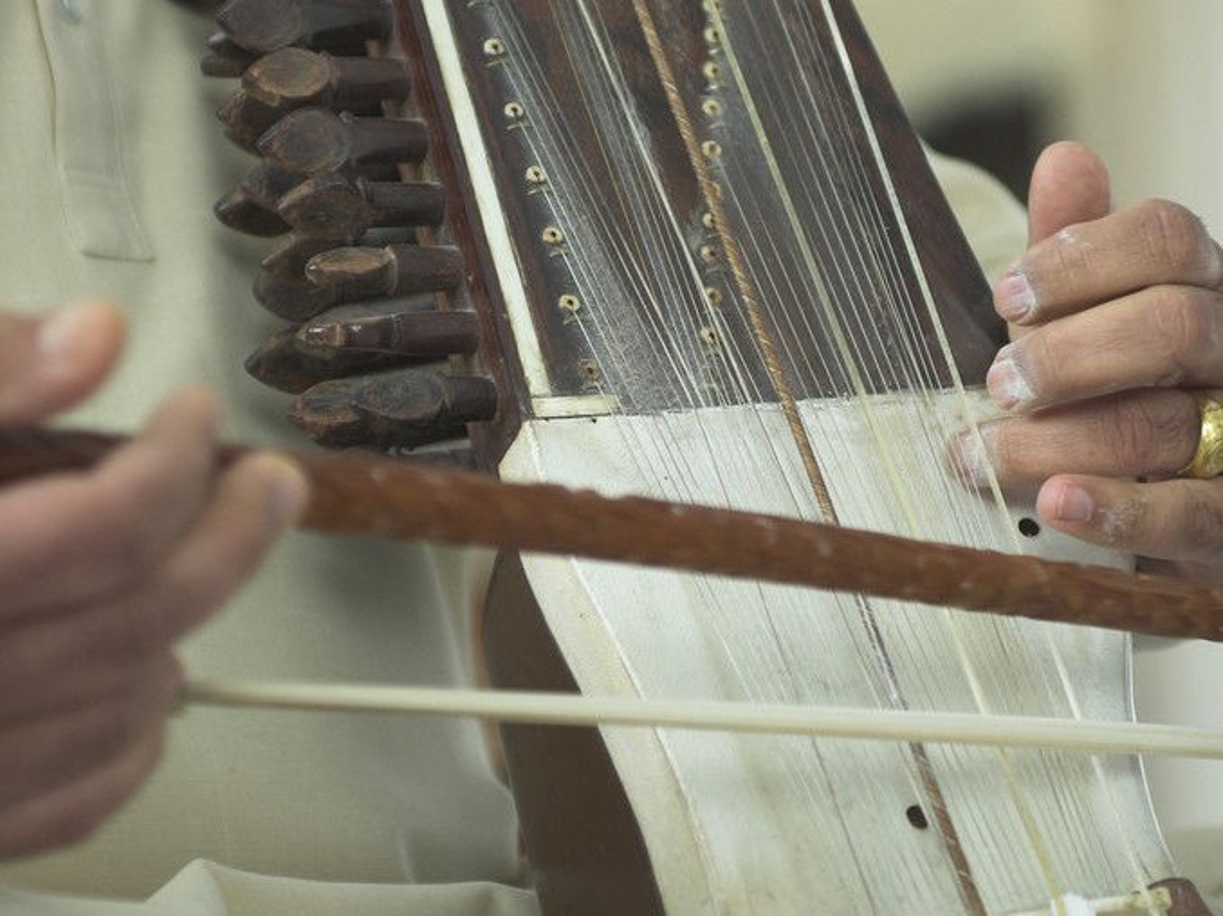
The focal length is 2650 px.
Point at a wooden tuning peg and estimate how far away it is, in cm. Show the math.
Position in the image: (394, 408)
Opposite edges: (289, 417), (495, 401)
Apparent size = √((495 - 289)² + (417 - 401)²) = 207 px
True size ≈ 4.8 cm
Distance from the camera = focal length × true size / apparent size = 2650 × 4.8 / 207 = 61.4 cm
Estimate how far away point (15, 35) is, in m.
0.687
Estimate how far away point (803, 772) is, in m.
0.559
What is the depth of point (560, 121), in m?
0.638
